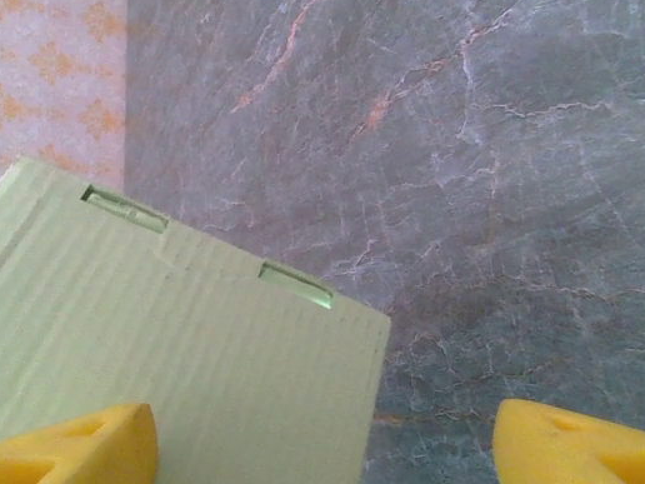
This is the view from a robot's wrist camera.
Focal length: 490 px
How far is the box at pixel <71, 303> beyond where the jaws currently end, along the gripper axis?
0.013 meters.
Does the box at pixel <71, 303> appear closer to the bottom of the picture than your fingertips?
No.
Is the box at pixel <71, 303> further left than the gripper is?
Yes.
